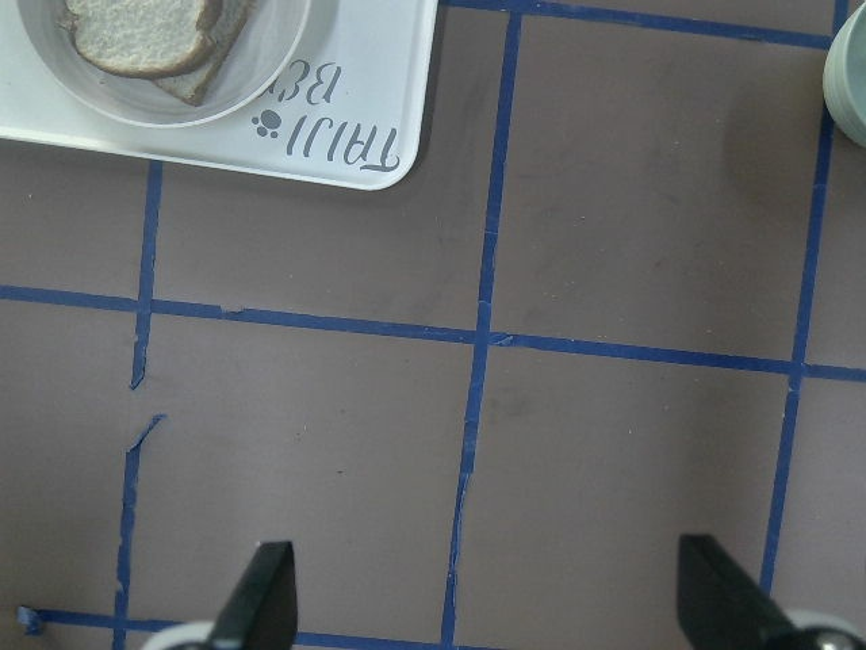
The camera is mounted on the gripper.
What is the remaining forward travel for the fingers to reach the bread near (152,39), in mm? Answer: about 272 millimetres
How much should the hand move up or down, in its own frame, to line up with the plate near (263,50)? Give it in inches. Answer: up: 8.6 inches
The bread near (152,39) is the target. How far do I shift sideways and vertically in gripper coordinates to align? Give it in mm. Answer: left: 197 millimetres and up: 214 millimetres
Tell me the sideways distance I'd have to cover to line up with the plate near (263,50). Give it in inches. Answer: left: 5.3 inches
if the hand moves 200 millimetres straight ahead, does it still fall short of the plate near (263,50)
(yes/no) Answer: yes
